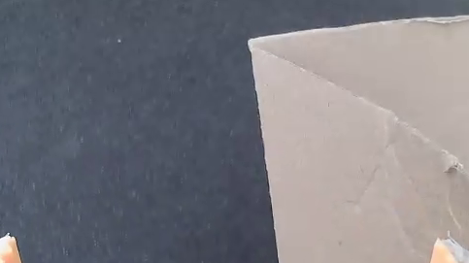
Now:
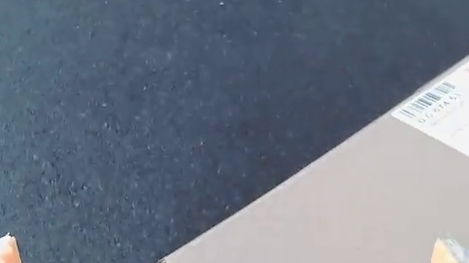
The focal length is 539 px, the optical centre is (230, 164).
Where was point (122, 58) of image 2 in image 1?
[235, 224]
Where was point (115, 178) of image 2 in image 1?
out of view
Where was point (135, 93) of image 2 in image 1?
[245, 260]
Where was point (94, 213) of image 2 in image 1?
out of view
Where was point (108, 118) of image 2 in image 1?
out of view
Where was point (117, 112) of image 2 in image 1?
out of view
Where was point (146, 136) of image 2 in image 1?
out of view
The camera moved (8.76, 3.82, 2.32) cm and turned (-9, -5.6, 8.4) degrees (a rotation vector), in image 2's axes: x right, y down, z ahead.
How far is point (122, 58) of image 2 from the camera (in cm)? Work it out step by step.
Match in image 1: (235, 224)
Lens distortion: small
Without the rotation = (235, 224) rotated by (9, 5.6, -8.4) degrees = (290, 134)
Parallax in x = 290 - 122 = 168 px
Pixels from centre = 290 - 230 = 60 px
Depth = (focal length · move right - pixels from centre · move ahead) / parallax = (539 · 8.76 - 60 · 2.32) / 168 = (4721.64 - 139.2) / 168 = 4582.44 / 168 = 27.3 cm
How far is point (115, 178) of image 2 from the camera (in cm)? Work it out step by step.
Match in image 1: out of view, so can't triangulate
Estimated depth ≈ 25.4 cm
